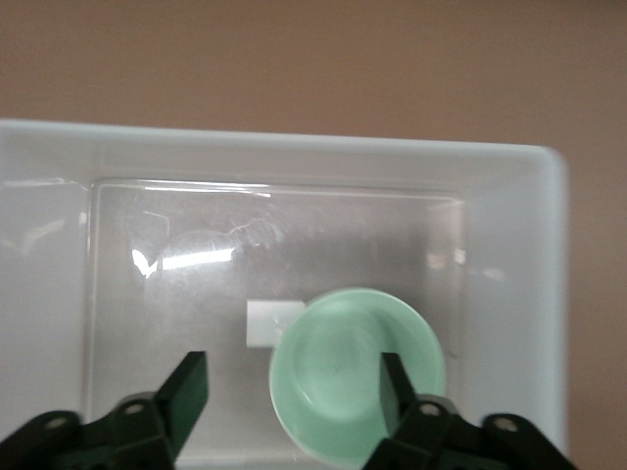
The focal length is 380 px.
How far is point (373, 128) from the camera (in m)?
0.315
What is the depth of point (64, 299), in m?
0.265
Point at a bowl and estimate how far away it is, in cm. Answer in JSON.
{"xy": [354, 369], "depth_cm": 30.6}
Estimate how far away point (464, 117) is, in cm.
32.2
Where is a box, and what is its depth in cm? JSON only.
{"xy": [295, 147], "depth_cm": 21.9}
